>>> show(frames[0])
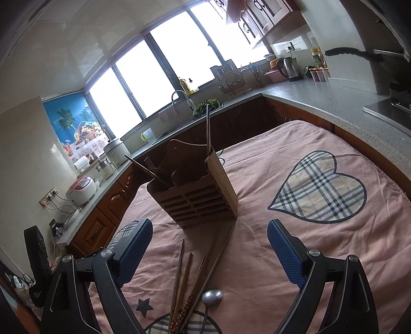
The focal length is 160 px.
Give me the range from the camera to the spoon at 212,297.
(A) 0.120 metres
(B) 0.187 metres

(B)

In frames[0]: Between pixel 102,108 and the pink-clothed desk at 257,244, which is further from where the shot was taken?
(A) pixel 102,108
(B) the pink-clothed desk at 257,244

(A)

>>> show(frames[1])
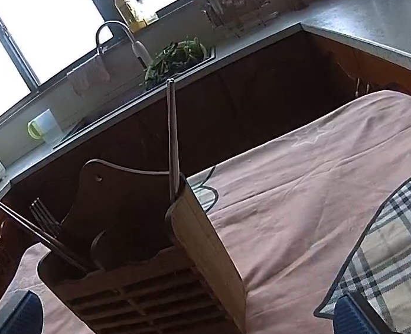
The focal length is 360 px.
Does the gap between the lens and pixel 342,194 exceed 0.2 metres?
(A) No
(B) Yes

(B)

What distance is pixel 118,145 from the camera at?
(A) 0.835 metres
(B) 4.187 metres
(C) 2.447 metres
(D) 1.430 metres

(D)

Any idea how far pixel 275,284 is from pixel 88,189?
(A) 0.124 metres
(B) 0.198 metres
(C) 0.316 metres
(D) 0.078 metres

(B)

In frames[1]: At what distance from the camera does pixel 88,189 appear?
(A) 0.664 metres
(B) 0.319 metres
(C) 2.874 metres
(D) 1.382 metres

(B)

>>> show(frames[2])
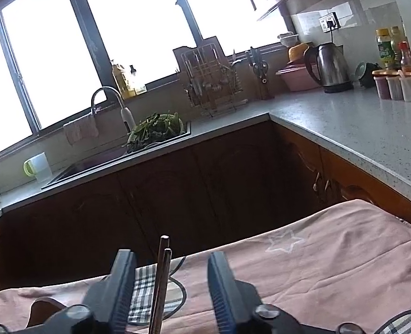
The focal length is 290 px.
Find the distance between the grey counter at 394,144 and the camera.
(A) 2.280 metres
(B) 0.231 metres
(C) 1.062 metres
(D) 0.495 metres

(D)

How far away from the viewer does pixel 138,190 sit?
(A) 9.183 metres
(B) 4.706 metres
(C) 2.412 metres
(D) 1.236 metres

(D)

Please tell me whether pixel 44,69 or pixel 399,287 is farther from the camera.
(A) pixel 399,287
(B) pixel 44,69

(B)

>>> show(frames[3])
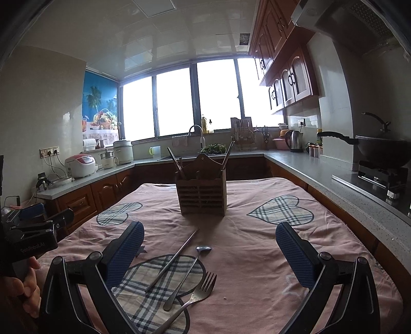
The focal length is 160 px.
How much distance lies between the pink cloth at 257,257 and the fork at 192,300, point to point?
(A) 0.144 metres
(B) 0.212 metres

(A)

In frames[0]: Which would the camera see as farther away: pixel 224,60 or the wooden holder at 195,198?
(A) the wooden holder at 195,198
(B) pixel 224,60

(B)

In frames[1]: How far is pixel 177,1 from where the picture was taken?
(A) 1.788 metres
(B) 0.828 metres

(A)

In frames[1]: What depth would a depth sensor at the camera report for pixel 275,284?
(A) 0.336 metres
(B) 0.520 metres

(A)

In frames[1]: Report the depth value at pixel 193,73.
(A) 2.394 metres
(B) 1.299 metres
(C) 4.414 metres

(B)

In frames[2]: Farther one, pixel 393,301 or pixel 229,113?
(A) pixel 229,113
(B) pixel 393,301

(A)

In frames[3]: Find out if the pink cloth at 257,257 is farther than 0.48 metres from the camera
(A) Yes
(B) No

(B)

